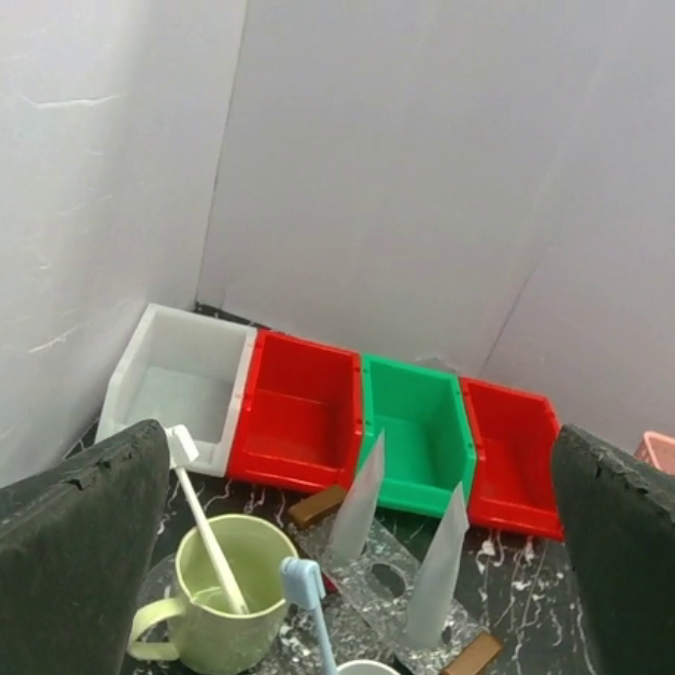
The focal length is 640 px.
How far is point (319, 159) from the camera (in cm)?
76.1
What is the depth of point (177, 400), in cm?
69.2
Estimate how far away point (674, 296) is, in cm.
77.9
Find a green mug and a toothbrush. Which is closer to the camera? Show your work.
Green mug: pixel (217, 641), depth ≈ 42.8 cm
Toothbrush: pixel (299, 571), depth ≈ 36.6 cm
Depths: 36.6 < 42.8
Closer to the camera: toothbrush
